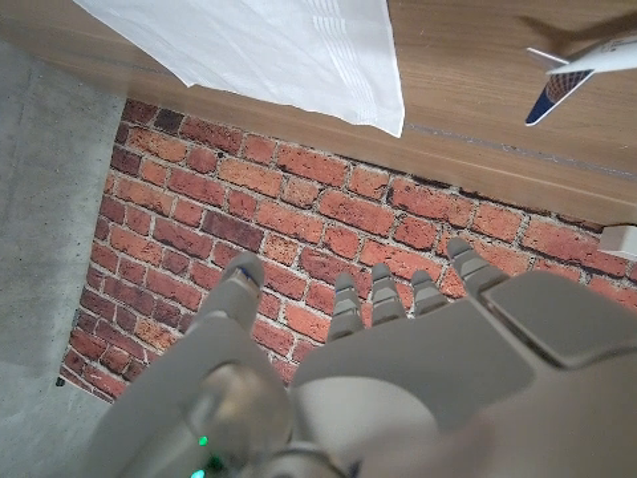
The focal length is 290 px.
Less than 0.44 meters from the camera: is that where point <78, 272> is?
No
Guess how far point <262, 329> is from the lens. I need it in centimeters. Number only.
76.2
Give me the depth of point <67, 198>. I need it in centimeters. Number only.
93.2
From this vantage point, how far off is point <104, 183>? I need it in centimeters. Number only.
95.2
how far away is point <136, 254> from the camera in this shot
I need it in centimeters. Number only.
89.7
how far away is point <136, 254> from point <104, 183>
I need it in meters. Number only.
0.236
